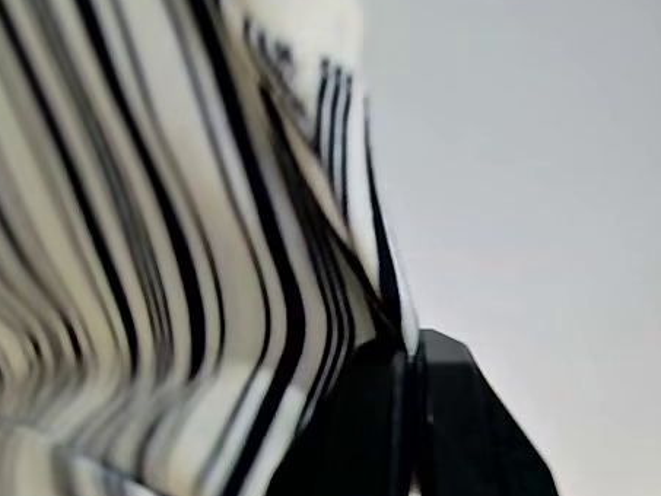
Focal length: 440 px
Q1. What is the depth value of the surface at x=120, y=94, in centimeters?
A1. ~13.6 centimeters

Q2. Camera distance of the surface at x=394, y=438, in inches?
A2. ~2.3 inches

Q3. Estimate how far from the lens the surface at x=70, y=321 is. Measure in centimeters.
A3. ~14.8 centimeters

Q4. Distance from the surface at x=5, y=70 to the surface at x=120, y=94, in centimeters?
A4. ~3.1 centimeters

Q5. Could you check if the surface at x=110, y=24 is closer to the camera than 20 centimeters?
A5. yes

